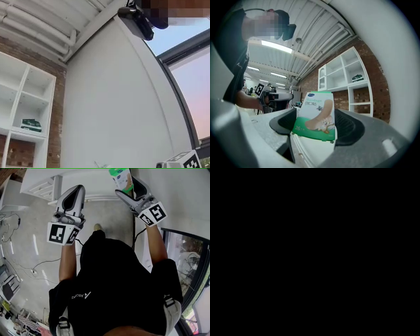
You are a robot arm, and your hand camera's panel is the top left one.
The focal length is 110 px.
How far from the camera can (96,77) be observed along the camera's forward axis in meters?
1.14

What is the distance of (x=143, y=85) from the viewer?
0.77 metres

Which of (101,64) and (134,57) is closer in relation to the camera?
(134,57)

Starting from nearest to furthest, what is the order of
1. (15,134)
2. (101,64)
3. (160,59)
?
(15,134), (160,59), (101,64)

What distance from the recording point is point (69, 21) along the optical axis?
158.8 centimetres

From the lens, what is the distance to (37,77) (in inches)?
38.52

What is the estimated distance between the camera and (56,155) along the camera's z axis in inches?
34.18

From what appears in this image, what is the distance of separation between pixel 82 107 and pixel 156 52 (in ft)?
3.32

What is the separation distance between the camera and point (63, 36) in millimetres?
1352

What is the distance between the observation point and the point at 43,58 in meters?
1.50

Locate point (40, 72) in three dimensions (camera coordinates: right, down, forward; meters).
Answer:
(-0.631, -0.147, 0.949)

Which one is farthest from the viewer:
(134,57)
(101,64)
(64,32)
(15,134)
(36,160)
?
(64,32)

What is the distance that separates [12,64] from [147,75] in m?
1.17

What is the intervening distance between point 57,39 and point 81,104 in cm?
104.3

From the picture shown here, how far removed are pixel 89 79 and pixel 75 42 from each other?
0.70 metres

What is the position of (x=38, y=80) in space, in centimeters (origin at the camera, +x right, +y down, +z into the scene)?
(-70.2, -6.8, 101.6)

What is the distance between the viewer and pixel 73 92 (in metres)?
1.30

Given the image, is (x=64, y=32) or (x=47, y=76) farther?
(x=64, y=32)

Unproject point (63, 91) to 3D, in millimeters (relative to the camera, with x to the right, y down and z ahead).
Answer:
(-598, 90, 1464)

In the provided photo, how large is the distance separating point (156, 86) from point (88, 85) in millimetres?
692

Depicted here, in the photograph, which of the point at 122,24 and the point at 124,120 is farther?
the point at 122,24

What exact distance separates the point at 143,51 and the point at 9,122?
1143mm

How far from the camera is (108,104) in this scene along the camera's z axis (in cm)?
87.2
